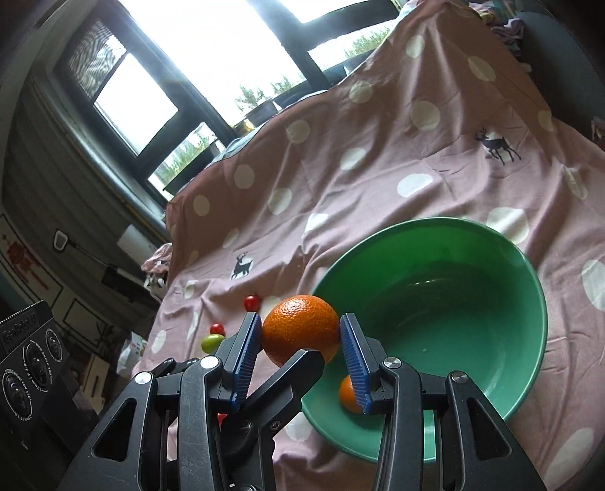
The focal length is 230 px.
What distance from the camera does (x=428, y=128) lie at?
1.202 feet

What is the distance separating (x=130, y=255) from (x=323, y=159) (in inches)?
46.89

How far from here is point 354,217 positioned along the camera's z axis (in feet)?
1.257

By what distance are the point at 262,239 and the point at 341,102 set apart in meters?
0.397

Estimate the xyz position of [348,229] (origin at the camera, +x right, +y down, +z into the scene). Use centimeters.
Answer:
(7.5, -4.8, 36.6)

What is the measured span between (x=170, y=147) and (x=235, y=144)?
744 millimetres

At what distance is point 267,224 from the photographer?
544mm

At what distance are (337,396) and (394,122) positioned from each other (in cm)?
51.6

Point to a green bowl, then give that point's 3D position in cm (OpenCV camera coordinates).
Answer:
(473, 230), at (14.6, -2.4, 15.8)

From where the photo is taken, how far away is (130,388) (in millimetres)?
54

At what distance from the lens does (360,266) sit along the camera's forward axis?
23.0 cm

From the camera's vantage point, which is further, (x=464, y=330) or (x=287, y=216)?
(x=287, y=216)

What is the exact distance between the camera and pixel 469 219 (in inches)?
9.57

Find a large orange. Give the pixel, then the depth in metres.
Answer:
(301, 329), 0.109 metres

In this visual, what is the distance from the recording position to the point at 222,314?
0.414 m

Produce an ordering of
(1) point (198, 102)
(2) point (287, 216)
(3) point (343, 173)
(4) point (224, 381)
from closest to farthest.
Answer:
(4) point (224, 381)
(3) point (343, 173)
(2) point (287, 216)
(1) point (198, 102)

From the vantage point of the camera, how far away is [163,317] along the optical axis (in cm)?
56.4

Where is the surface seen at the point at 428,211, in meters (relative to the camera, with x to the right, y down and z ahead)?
(0.181, -0.068, 0.295)

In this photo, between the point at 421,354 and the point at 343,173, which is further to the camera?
the point at 343,173
